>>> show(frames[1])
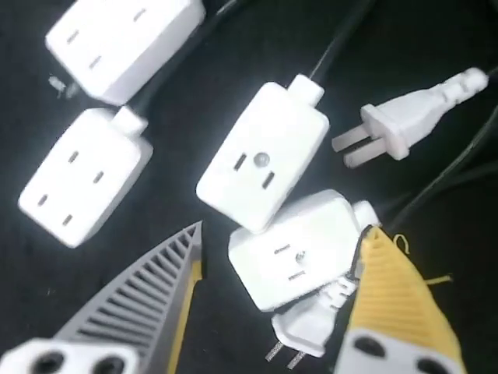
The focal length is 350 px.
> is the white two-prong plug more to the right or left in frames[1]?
right
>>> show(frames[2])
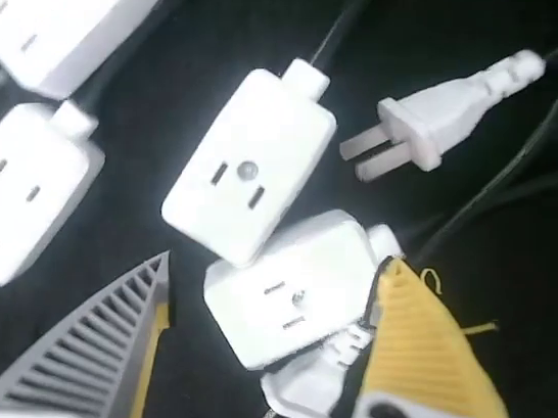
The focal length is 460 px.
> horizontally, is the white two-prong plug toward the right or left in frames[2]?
right
